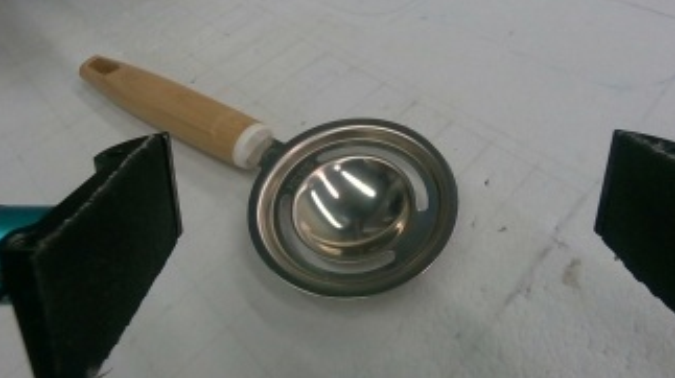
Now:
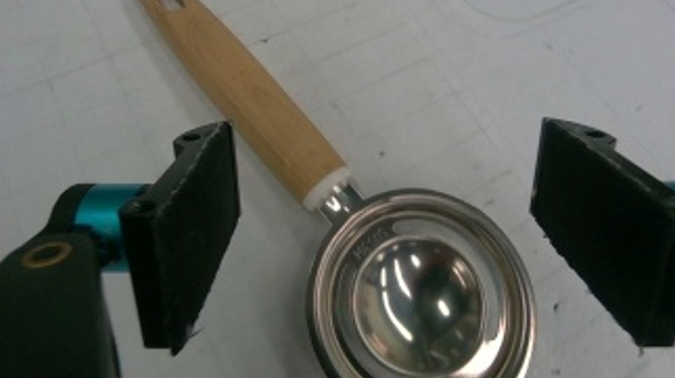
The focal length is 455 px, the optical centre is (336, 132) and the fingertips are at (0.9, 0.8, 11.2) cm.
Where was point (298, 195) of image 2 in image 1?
[229, 157]
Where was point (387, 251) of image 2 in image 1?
[316, 176]
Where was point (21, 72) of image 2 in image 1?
out of view
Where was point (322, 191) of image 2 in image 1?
[245, 142]
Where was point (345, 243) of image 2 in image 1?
[278, 182]
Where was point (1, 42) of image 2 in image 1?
out of view
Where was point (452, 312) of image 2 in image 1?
[378, 192]
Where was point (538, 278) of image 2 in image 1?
[464, 166]
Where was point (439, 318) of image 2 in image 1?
[367, 201]
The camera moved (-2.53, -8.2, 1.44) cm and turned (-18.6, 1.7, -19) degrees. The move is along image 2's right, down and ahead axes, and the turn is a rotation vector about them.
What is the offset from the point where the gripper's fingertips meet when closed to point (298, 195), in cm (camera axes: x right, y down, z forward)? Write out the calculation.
Match in image 1: (229, 157)
Lens distortion: small
Without the rotation = (229, 157) rotated by (18.6, -1.7, 19) degrees = (232, -33)
Disparity in y = -33 - 195 = -228 px
Pixels from centre = -33 - 132 = -165 px
Depth = (focal length * move down - pixels from centre * move ahead) / disparity = (455 * (-8.2) - (-165) * 1.44) / (-228) = (-3731 - (-237.6)) / (-228) = -3493.4 / (-228) = 15.3 cm
Right of the camera = (x - centre x) * depth / focal length = (298 - 336) * 15.3 / 455 = -1.3 cm
Down from the camera = (y - centre y) * depth / focal length = (195 - 132) * 15.3 / 455 = 2.1 cm
Offset = (right, down, depth) - fingertips = (-1.3, 2.1, 15.3) - (0.9, 0.8, 11.2) = (-2.2, 1.3, 4.1) cm
Between the fingers? no
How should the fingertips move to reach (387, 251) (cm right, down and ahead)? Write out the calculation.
Match in image 1: (316, 176)
Lens distortion: small
Without the rotation = (316, 176) rotated by (18.6, -1.7, 19) degrees = (313, 17)
Disparity in y = 17 - 251 = -234 px
Pixels from centre = 17 - 132 = -115 px
Depth = (focal length * move down - pixels from centre * move ahead) / disparity = (455 * (-8.2) - (-115) * 1.44) / (-234) = (-3731 - (-165.6)) / (-234) = -3565.4 / (-234) = 15.2 cm
Right of the camera = (x - centre x) * depth / focal length = (387 - 336) * 15.2 / 455 = 1.7 cm
Down from the camera = (y - centre y) * depth / focal length = (251 - 132) * 15.2 / 455 = 4.0 cm
Offset = (right, down, depth) - fingertips = (1.7, 4.0, 15.2) - (0.9, 0.8, 11.2) = (0.8, 3.2, 4.0) cm
Between the fingers? no
